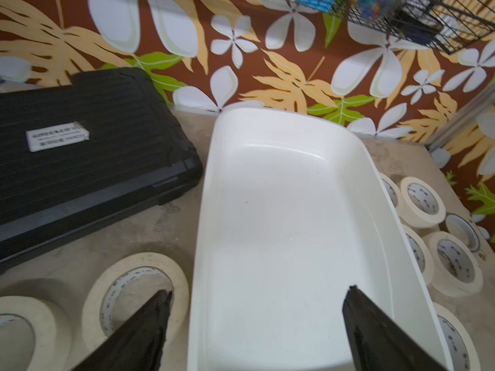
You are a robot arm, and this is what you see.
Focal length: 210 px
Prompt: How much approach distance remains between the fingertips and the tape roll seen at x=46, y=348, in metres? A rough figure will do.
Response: 0.06 m ahead.

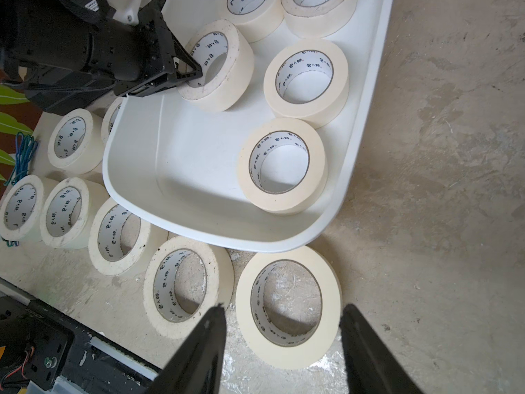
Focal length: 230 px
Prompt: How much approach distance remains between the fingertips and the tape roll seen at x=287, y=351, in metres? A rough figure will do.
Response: 0.08 m ahead.

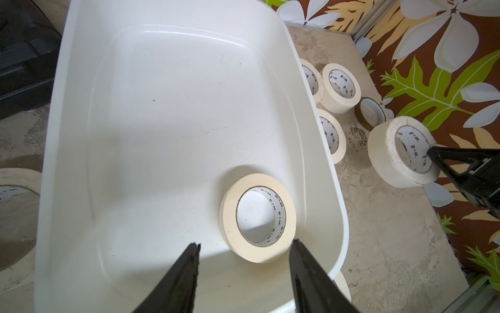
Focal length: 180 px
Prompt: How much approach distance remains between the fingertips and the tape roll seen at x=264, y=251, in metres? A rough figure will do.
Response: 0.10 m ahead.

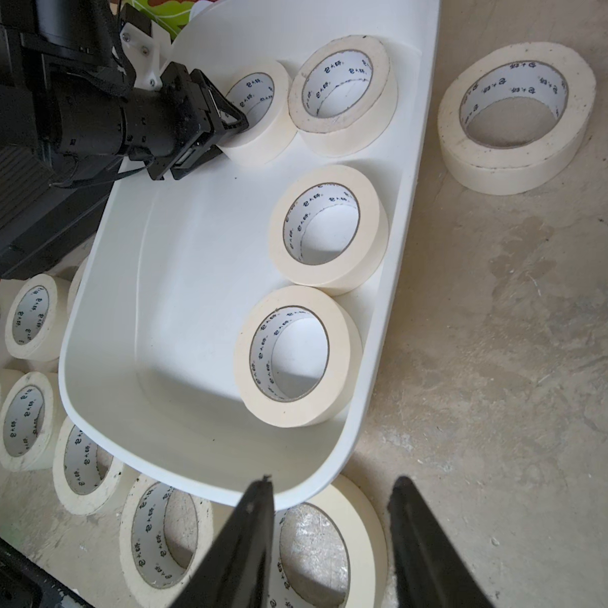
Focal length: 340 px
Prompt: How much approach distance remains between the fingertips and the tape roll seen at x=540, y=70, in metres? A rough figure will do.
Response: 0.28 m ahead.

